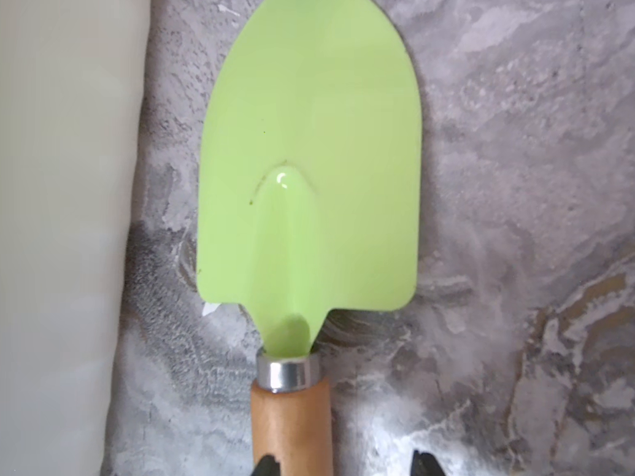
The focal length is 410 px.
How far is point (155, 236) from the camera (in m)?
0.153
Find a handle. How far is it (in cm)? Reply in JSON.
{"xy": [290, 416], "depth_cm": 10.8}
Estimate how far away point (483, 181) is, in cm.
10.8
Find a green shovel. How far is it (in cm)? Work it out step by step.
Position in the image: (315, 122)
Edges: (198, 290), (410, 297)
Apparent size = √((410 − 198)² + (297 − 290)²) = 212 px
Physical size ≈ 6.6 cm
Distance from the camera = focal length × physical size / apparent size = 410 × 6.6 / 212 = 12.8 cm
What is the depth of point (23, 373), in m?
0.116
